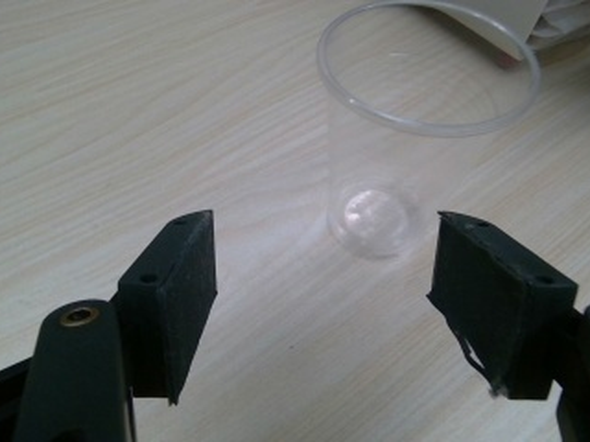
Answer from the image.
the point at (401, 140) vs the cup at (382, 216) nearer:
The point at (401, 140)
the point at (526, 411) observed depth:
0.155 m
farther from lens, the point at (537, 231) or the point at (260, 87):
The point at (260, 87)
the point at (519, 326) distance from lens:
0.071 m
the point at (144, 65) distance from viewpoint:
0.279 m
